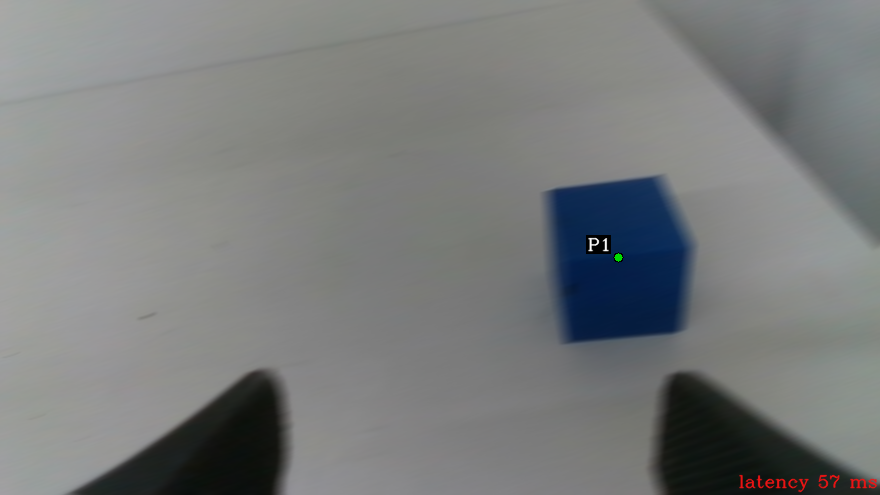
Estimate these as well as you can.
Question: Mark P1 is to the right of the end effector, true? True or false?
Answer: true

